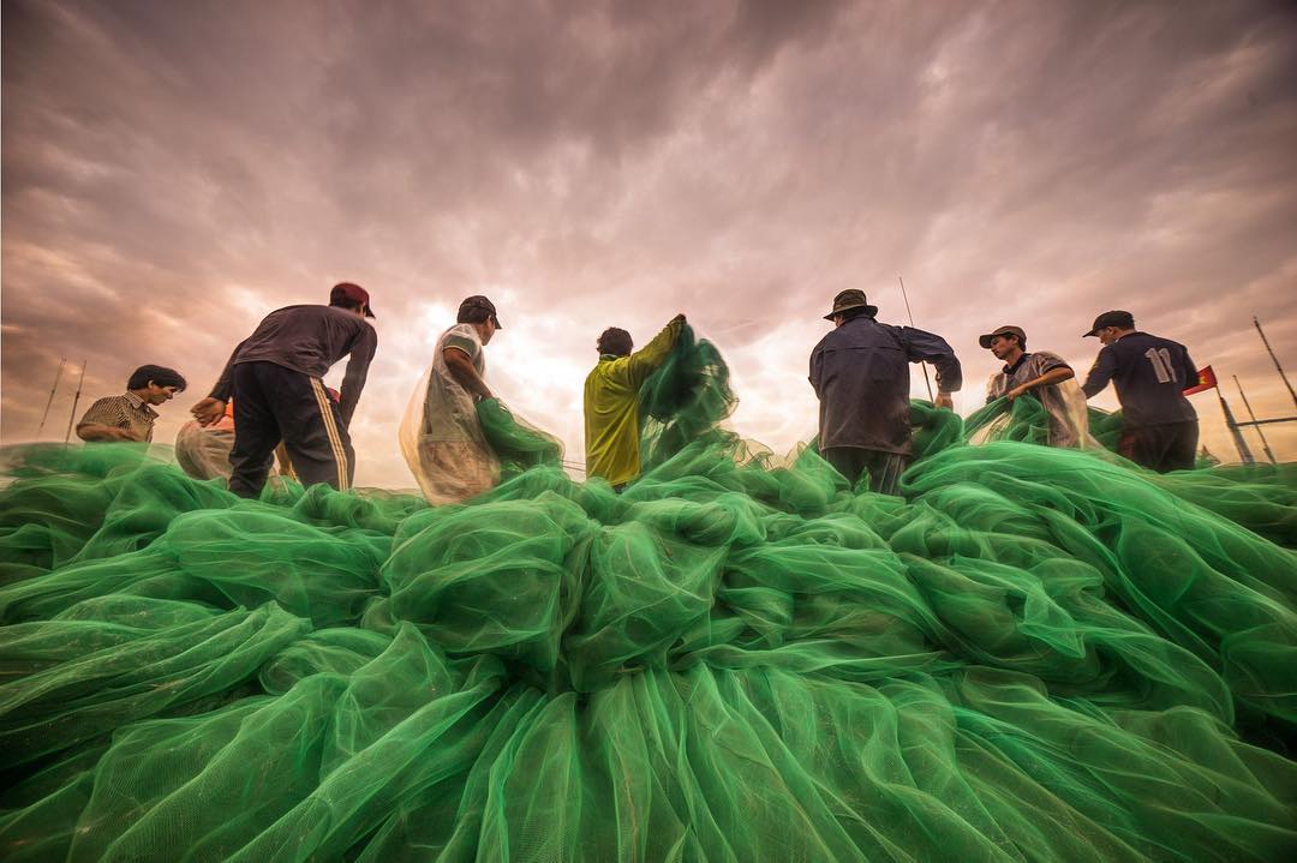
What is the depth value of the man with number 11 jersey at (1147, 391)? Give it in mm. 3871 mm
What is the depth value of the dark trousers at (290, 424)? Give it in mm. 2933 mm
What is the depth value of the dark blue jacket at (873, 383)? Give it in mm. 3383 mm
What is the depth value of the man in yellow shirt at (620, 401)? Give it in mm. 3469 mm
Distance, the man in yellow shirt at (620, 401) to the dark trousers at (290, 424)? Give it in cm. 168.4 cm
